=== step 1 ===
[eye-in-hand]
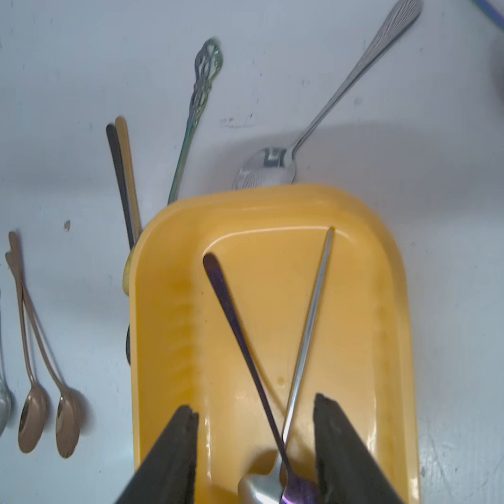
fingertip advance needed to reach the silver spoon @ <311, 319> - 4.4 inches.
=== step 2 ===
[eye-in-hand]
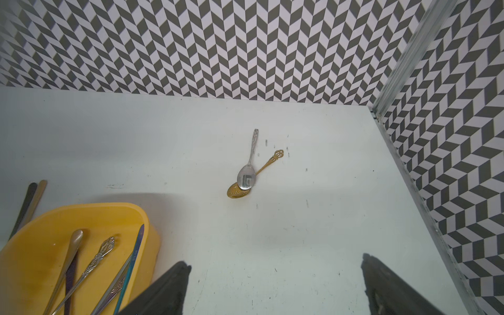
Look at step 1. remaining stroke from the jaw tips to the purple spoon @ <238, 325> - 4.9 inches.
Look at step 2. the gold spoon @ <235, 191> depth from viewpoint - 13.5 inches.
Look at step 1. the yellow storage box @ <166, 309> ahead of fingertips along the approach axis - 4.7 inches.
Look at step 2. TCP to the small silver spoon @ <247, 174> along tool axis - 10.3 inches.
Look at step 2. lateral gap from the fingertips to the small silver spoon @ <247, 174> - Left: 1.5 inches.
